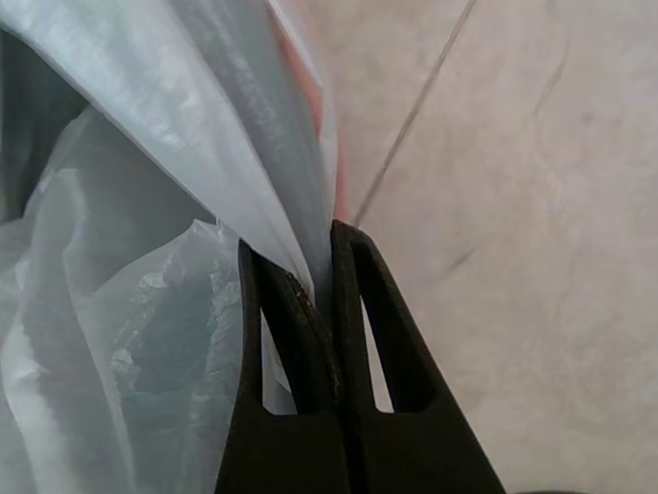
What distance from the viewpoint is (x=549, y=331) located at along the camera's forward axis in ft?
1.255

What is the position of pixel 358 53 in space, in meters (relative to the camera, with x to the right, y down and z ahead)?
(0.017, -0.117, 0.347)

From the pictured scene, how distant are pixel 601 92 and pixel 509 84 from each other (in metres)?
0.052

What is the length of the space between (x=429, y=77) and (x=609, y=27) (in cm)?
10.1

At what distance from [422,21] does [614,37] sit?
108 mm

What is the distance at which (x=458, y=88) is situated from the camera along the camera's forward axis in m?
0.346

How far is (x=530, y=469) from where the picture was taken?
1.325ft

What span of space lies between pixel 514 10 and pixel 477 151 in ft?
0.266

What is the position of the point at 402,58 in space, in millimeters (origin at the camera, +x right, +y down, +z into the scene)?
(43, -113, 345)

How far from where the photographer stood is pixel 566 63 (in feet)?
1.115

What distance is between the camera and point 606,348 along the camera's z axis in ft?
1.258

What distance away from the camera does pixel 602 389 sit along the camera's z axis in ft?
1.278

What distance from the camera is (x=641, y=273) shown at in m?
0.369

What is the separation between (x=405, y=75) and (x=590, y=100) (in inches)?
4.22

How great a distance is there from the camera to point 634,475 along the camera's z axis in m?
0.401

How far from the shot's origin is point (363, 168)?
36.1cm

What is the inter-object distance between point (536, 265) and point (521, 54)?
0.129m

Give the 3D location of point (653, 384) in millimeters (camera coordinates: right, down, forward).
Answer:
(212, 91, 387)
